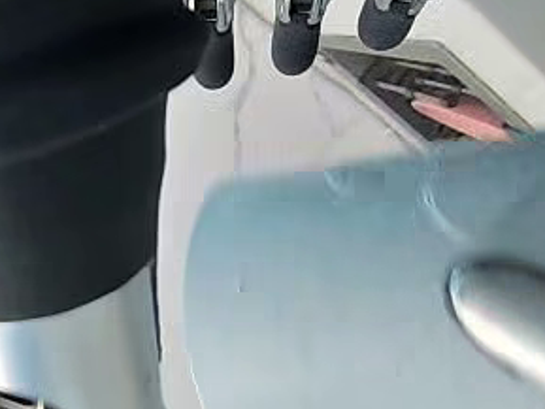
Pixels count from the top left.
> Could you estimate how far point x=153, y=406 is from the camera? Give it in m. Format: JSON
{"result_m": 0.077}
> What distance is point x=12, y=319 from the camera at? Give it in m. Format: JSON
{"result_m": 0.058}
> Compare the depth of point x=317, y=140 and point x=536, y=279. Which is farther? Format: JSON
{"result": "point x=317, y=140"}
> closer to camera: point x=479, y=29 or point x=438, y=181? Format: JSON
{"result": "point x=438, y=181"}
